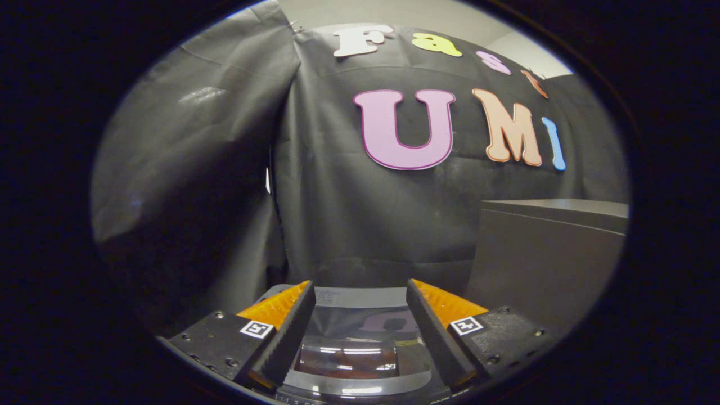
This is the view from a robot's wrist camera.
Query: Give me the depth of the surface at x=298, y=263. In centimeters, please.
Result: 40.4cm.
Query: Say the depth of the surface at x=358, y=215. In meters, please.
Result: 0.412m.
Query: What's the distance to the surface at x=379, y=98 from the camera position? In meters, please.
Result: 0.402m.
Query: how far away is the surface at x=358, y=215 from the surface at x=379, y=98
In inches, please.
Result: 14.0in.
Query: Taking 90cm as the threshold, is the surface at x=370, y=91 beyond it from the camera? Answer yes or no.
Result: No.
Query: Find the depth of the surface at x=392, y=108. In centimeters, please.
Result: 40.3cm.
